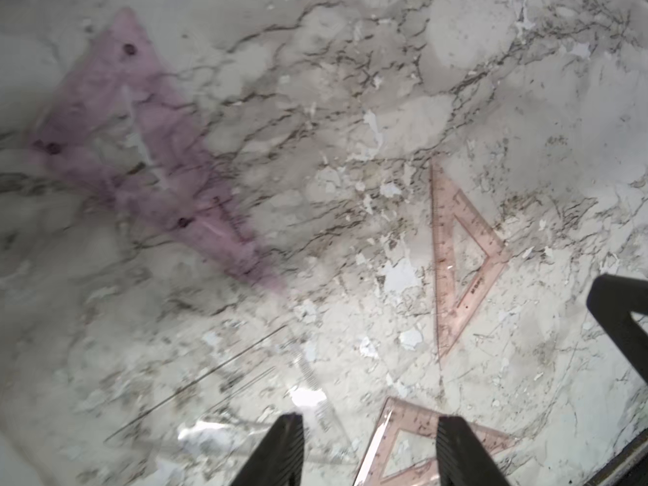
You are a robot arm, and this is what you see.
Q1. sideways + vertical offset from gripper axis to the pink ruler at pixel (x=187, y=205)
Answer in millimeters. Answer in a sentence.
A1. In the gripper's frame, pointing the fingers straight at the pink ruler at pixel (x=187, y=205) calls for a shift of 81 millimeters to the left and 36 millimeters up.

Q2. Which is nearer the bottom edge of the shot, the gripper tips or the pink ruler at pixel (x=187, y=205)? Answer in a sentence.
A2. The gripper tips are closer to the bottom edge than the pink ruler at pixel (x=187, y=205).

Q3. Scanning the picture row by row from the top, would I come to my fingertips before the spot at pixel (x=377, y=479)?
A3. Yes.

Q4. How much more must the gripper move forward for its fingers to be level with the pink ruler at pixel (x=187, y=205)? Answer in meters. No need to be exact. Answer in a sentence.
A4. Ignoring sideways offset, the pink ruler at pixel (x=187, y=205) is ahead of the fingertips along the approach axis by 0.08 meters.

